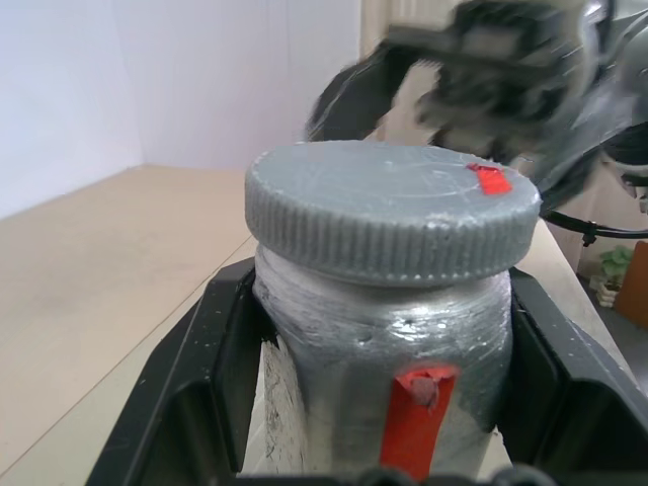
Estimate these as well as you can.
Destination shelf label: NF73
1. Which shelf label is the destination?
NF73
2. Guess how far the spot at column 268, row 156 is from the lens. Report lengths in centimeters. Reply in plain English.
Close to 7.8 cm.
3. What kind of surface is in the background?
a light beige tabletop
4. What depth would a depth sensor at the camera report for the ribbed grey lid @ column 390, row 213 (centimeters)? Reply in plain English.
5.7 cm, roughly.
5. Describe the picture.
A black gripper holds a silver-wrapped jar with a ribbed grey lid and red tape marks, with a blurry robot gripper behind it and a light beige table below.
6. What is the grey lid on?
a silver-wrapped container
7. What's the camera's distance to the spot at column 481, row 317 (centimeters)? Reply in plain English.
That's 6.3 cm.
